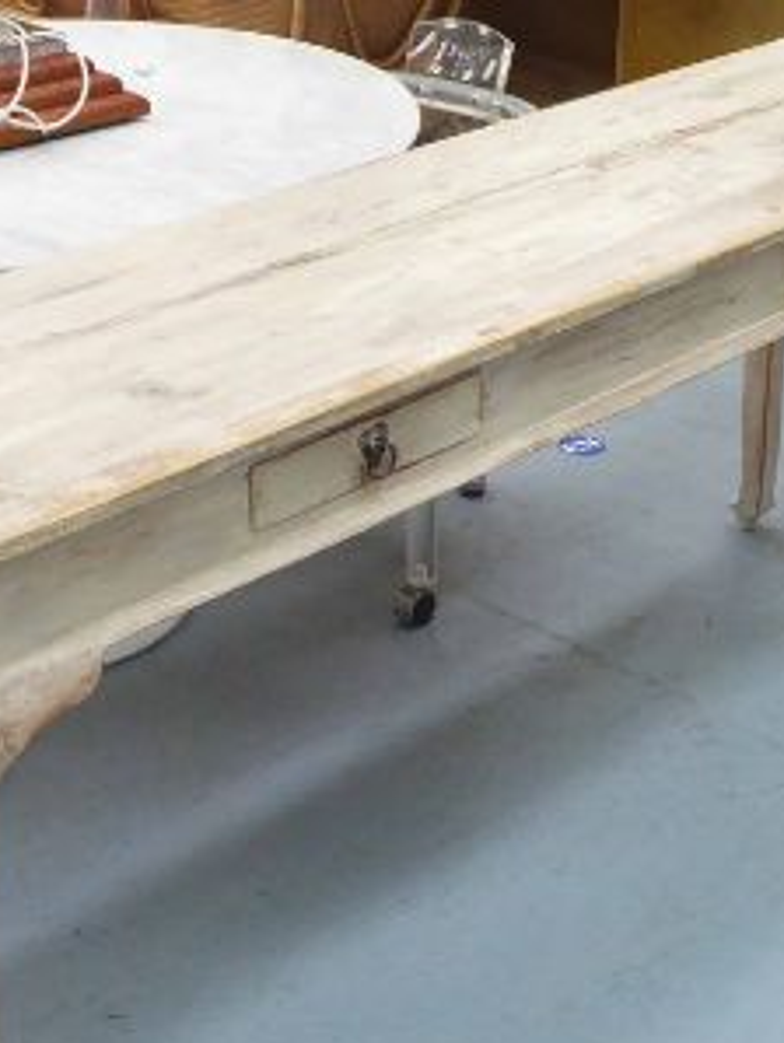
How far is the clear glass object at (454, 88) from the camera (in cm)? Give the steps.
Edges: (398, 78), (515, 44)
True span: about 17.9 cm
Span in the image = sqrt((515 - 398)^2 + (78 - 44)^2) = 122 px
Focal length: about 1830 px
Distance from the camera = focal length * true span / span in the image = 1830 * 17.9 / 122 = 268.5 cm
